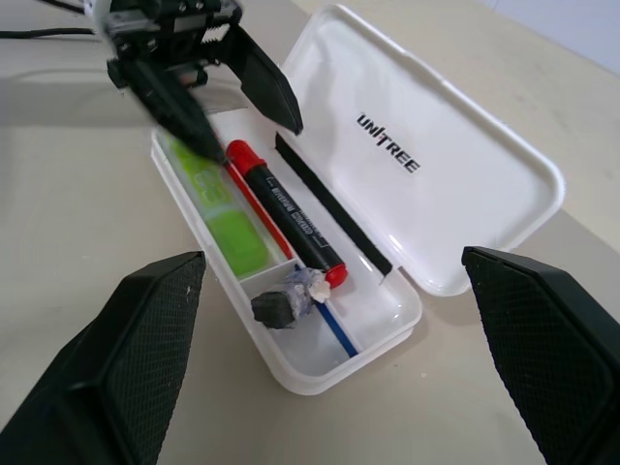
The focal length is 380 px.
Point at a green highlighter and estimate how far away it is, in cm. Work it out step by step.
Location: (242, 246)
Edge pixels: (199, 212), (231, 194)
Apparent size = sqrt((231 - 199)^2 + (212 - 194)^2) = 37 px
Physical size: about 2.3 cm
Depth = focal length * physical size / apparent size = 380 * 2.3 / 37 = 23.6 cm
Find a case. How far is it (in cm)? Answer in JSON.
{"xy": [408, 176], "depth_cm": 24.2}
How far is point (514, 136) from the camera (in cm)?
19.8
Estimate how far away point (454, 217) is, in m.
0.227
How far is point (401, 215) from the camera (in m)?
0.246
